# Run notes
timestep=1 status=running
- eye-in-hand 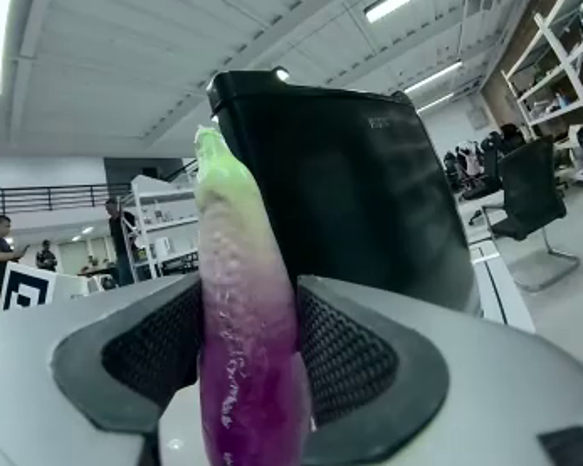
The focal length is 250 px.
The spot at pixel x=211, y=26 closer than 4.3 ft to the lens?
No.

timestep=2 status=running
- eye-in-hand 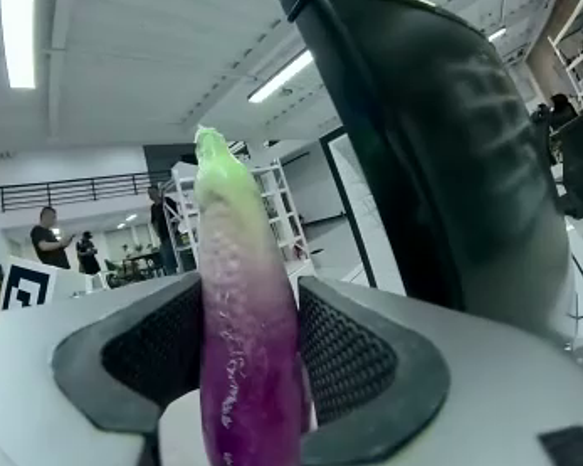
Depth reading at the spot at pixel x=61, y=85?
About 5.2 ft.

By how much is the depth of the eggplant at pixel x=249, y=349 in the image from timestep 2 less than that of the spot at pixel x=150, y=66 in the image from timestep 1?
5.8 ft.

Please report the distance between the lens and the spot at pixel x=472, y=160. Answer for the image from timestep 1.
About 15.7 ft.

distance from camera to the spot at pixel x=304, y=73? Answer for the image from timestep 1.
About 10.2 ft.

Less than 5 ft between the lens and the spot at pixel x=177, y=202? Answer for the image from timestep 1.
No.

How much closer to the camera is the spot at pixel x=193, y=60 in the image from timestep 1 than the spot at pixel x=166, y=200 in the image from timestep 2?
4.1 ft.

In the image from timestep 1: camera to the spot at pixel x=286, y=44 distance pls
About 7.6 ft.

